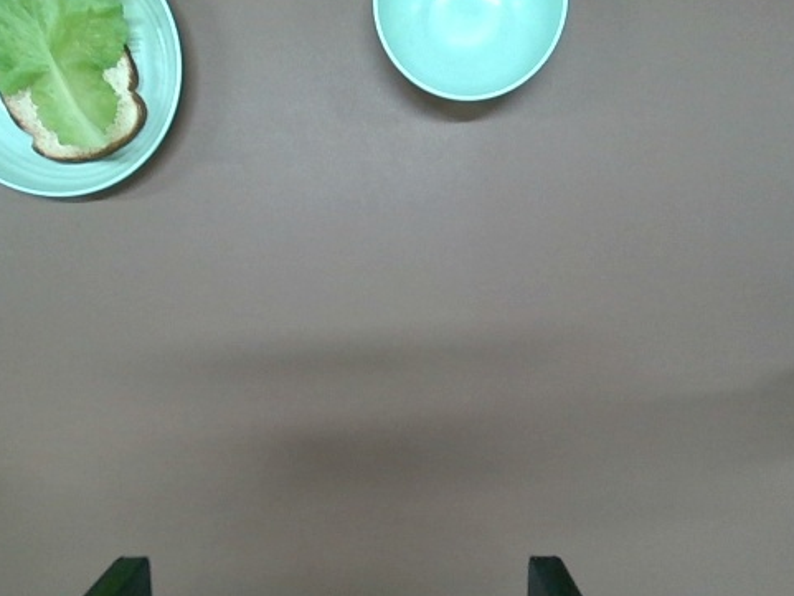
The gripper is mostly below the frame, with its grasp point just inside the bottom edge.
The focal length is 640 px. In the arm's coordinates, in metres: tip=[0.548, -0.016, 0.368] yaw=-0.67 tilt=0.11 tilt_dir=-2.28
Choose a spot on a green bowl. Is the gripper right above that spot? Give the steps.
Green bowl: at (471, 9)
Going straight down, the gripper lands at: (370, 313)
Offset right in the picture ≈ 0.082 m
Offset up in the picture ≈ 0.233 m
Picture right, in the arm's axes = (cos(yaw), sin(yaw)) = (cos(-0.67), sin(-0.67)) = (0.784, -0.621)
Picture up, in the arm's axes = (-sin(yaw), cos(yaw)) = (0.621, 0.784)
Move = offset right × picture right + offset up × picture up = 0.082 × (0.784, -0.621) + 0.233 × (0.621, 0.784) = (0.209, 0.132) m
Target = tip + move = (0.548, -0.016) + (0.209, 0.132) = (0.757, 0.116) m
Length of the move = √(0.209² + 0.132²) = 0.247 m
Lined up (within 0.02 m)? 0.247 ≥ 0.02, so no
